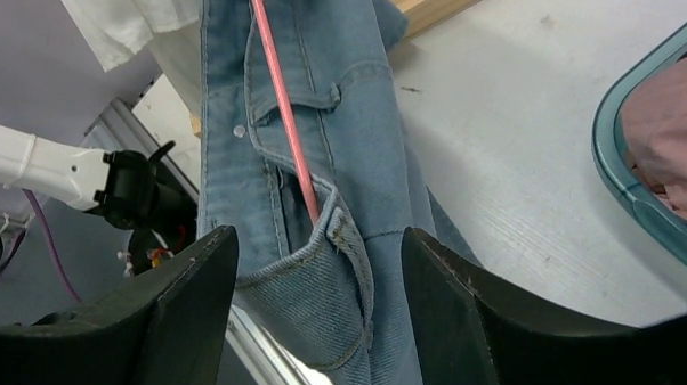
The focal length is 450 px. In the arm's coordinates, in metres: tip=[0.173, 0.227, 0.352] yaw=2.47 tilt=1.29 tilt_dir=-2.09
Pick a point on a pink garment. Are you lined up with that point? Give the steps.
Pink garment: pixel (655, 109)
Going straight down, the gripper lands at: (472, 310)
Offset right in the picture ≈ 0.167 m
Offset up in the picture ≈ 0.134 m
Picture right, in the arm's axes = (cos(yaw), sin(yaw)) = (cos(2.47), sin(2.47)) = (-0.783, 0.622)
Picture up, in the arm's axes = (-sin(yaw), cos(yaw)) = (-0.622, -0.783)
Move = offset right × picture right + offset up × picture up = 0.167 × (-0.783, 0.622) + 0.134 × (-0.622, -0.783) = (-0.214, -0.001) m
New position = tip + move = (0.173, 0.227) + (-0.214, -0.001) = (-0.041, 0.226) m
Distance to move = √((-0.214)² + (-0.001)²) = 0.214 m
Lined up (within 0.02 m)? 0.214 ≥ 0.02, so no
